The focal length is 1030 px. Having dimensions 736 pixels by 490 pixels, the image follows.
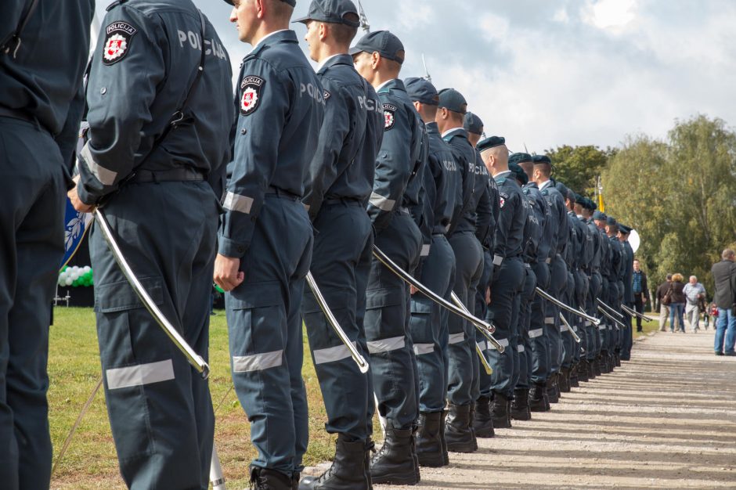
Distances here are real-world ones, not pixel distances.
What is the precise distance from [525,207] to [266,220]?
6.14 metres

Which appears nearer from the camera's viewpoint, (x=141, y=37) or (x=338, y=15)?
(x=141, y=37)

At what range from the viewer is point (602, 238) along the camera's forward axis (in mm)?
18859

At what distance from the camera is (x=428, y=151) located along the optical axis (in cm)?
742

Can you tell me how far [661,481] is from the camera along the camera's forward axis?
677 centimetres

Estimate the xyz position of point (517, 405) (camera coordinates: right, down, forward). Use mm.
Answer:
(1516, 1627, 10477)

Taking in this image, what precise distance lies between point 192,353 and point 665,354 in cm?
2113

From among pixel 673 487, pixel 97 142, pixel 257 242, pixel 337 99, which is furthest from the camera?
pixel 673 487

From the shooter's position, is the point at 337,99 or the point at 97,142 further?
the point at 337,99

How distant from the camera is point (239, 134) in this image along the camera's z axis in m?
4.68

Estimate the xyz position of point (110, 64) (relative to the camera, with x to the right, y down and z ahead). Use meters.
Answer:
(-0.91, -0.63, 3.62)

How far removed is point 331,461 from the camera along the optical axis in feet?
22.1

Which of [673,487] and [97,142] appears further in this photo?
[673,487]

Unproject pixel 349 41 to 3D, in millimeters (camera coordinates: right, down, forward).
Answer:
(-106, -1171, 5941)

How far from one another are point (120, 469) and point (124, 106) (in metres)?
1.26

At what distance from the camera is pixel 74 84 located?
10.2 ft

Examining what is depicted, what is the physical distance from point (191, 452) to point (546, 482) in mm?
3548

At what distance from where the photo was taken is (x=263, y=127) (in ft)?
15.2

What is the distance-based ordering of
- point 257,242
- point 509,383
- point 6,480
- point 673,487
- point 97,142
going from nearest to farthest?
1. point 6,480
2. point 97,142
3. point 257,242
4. point 673,487
5. point 509,383

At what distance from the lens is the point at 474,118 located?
400 inches

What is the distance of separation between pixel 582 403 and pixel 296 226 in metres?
8.40

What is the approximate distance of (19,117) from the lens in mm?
2855

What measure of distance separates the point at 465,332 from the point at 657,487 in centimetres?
195
